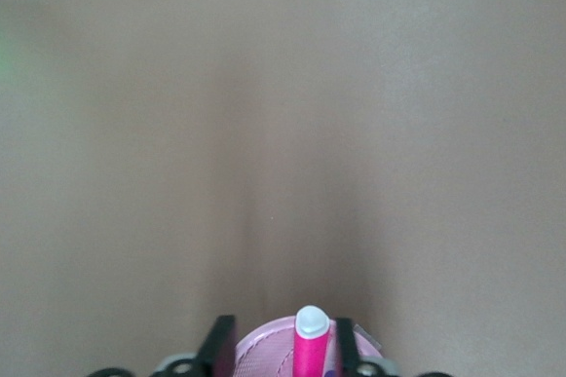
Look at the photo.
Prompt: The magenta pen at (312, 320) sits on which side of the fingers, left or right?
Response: right

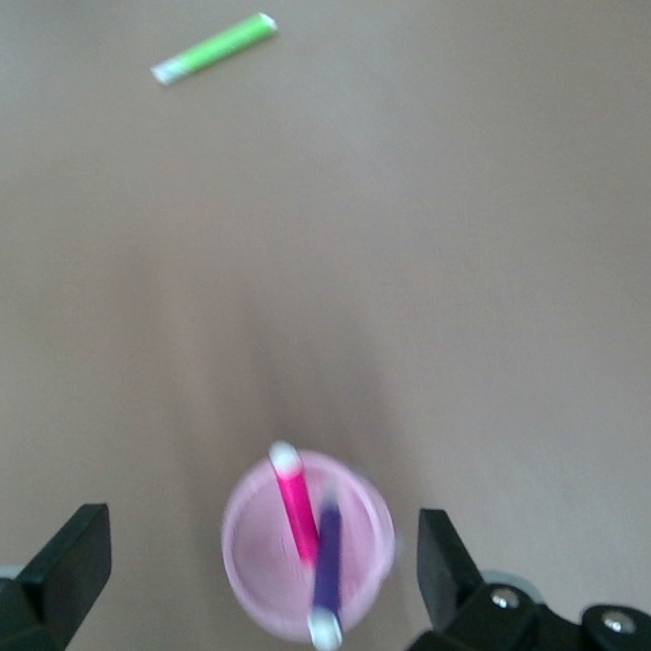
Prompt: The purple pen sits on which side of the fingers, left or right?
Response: right

